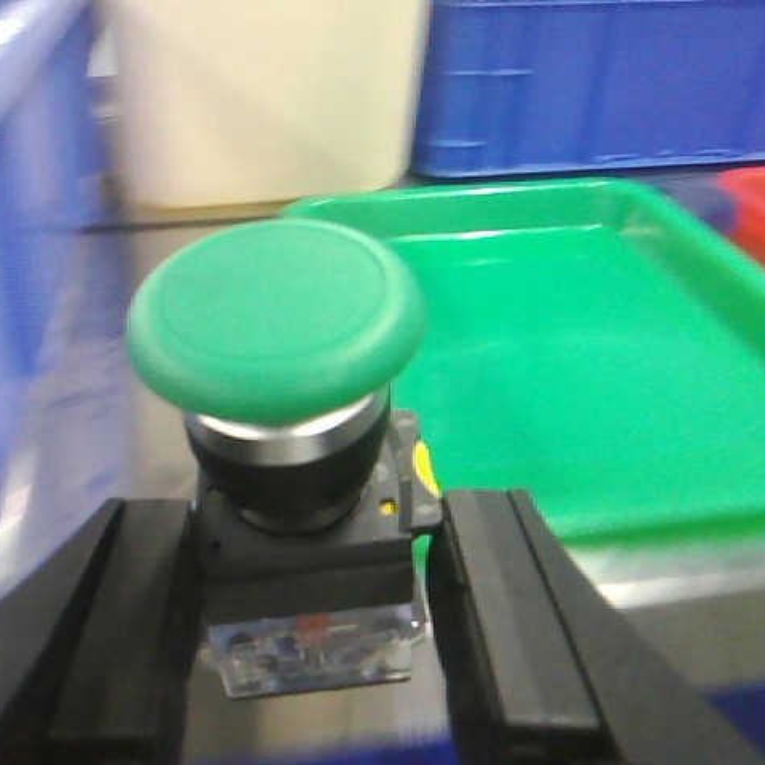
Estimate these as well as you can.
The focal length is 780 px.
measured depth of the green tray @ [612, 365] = 41 cm
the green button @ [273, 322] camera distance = 9 cm
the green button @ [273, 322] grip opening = 4 cm
